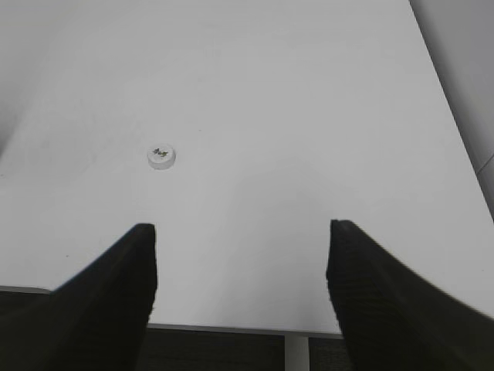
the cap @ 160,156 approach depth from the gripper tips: 29.4 cm.
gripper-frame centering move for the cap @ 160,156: Left 8.9 cm, then down 8.6 cm.
